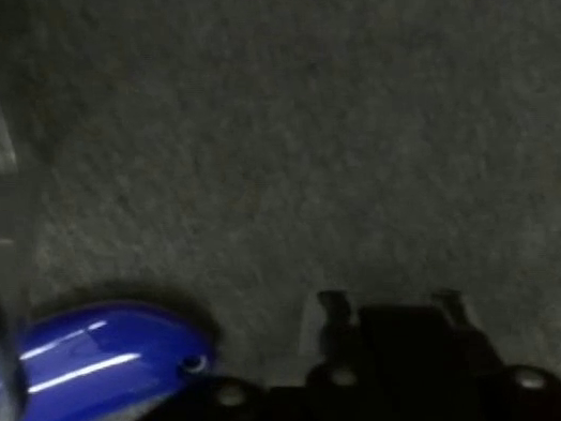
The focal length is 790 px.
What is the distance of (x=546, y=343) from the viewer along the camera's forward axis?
0.689 feet

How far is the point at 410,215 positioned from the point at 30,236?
9.0 centimetres

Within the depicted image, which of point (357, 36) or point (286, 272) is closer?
point (357, 36)

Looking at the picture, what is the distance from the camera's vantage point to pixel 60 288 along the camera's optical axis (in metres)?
0.189

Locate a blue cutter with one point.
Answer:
(104, 355)

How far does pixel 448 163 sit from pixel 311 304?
4.6 centimetres

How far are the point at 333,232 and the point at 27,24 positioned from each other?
0.272ft

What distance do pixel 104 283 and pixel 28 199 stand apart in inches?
1.08

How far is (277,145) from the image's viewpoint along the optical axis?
0.179 m

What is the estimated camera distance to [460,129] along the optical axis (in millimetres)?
182

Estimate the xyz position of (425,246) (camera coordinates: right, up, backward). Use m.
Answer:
(0.035, -0.009, -0.194)

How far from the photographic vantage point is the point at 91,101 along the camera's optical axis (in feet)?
0.561

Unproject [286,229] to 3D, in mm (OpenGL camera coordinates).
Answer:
(1, -5, -188)

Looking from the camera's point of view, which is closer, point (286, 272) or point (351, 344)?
point (351, 344)

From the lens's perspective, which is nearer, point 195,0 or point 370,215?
point 195,0

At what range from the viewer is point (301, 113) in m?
0.177

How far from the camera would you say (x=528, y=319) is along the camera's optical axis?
8.11 inches

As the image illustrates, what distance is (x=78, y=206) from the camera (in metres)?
0.181
